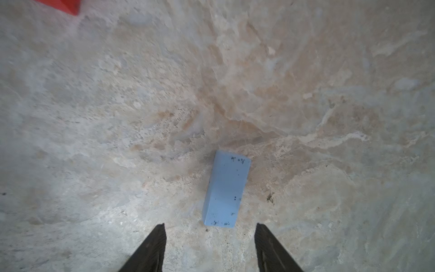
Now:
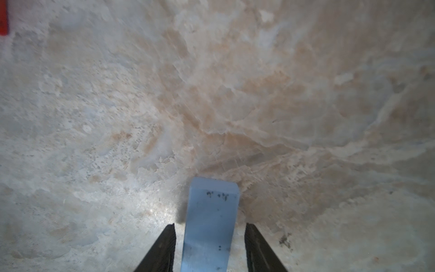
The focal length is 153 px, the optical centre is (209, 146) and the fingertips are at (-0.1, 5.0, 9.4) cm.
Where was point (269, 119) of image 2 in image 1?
[267, 114]
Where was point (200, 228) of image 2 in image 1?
[222, 184]
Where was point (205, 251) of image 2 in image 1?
[225, 201]
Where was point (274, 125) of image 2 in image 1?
[270, 119]
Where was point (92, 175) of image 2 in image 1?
[134, 144]
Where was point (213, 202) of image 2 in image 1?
[234, 164]
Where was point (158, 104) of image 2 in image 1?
[197, 93]
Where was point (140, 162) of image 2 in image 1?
[178, 136]
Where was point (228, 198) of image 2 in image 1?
[244, 162]
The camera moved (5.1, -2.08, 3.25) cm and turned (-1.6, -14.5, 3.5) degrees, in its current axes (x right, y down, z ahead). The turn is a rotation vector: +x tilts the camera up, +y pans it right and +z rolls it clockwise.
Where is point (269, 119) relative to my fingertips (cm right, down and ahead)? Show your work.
In image 1: (267, 114)
Lens distortion: small
With the camera's turn undone = (267, 114) rotated by (1.6, 14.5, -3.5) degrees = (315, 99)
Parallax in x = 315 − 269 = 46 px
Pixels from centre = 315 − 209 = 106 px
Depth = (focal length × move right − pixels from centre × move ahead) ÷ parallax = (153 × 5.1 − 106 × 3.25) ÷ 46 = (780.3 − 344.5) ÷ 46 = 435.8 ÷ 46 = 9.5 cm
Right of the camera = (x − centre x) × depth ÷ focal length = (269 − 209) × 9.5 ÷ 153 = 3.7 cm
Down from the camera = (y − centre y) × depth ÷ focal length = (119 − 146) × 9.5 ÷ 153 = -1.7 cm
From the fingertips = (right, down, depth) − fingertips = (3.7, -1.7, 9.5) − (-0.1, 5.0, 9.4) = (3.8, -6.7, 0.1) cm
Would the fingertips close on that exact spot? no
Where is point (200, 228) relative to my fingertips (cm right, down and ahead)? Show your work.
In image 1: (222, 184)
Lens distortion: small
With the camera's turn undone = (222, 184) rotated by (1.6, 14.5, -3.5) degrees = (265, 179)
Parallax in x = 265 − 200 = 65 px
Pixels from centre = 265 − 209 = 56 px
Depth = (focal length × move right − pixels from centre × move ahead) ÷ parallax = (153 × 5.1 − 56 × 3.25) ÷ 65 = (780.3 − 182) ÷ 65 = 598.3 ÷ 65 = 9.2 cm
Right of the camera ≈ -0.5 cm
Down from the camera ≈ 4.6 cm
From the fingertips = (right, down, depth) − fingertips = (-0.5, 4.6, 9.2) − (-0.1, 5.0, 9.4) = (-0.4, -0.4, -0.2) cm
Would the fingertips close on that exact spot? yes
